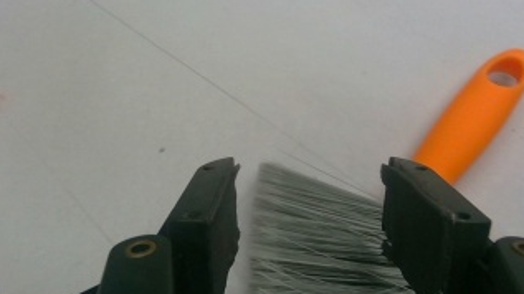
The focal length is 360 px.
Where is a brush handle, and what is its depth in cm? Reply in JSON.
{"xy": [468, 126], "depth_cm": 16.0}
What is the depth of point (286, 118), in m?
0.19
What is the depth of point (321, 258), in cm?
14.5
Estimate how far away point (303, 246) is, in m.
0.15
